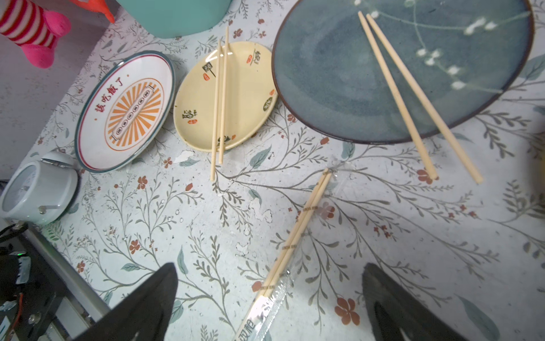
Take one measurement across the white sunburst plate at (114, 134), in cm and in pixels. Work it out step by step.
Real size: about 19.9 cm
Opposite edges: (87, 169), (162, 54)
Apparent size = sqrt((162 - 87)^2 + (169 - 54)^2) = 137 px
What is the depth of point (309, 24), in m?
0.230
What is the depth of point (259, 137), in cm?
22.7
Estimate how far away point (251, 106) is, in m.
0.242
